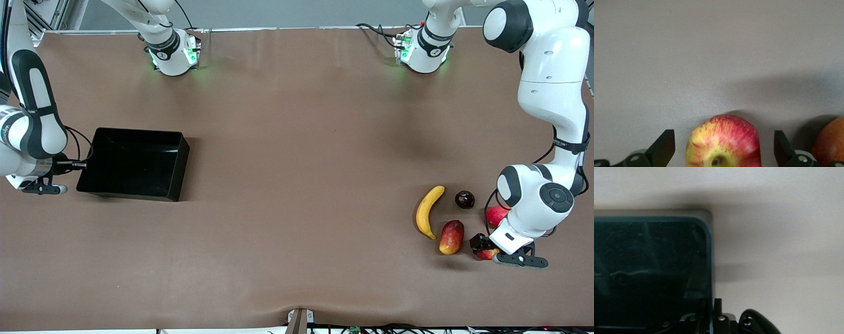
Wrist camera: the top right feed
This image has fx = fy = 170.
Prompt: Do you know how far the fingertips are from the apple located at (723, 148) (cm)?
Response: 3.2

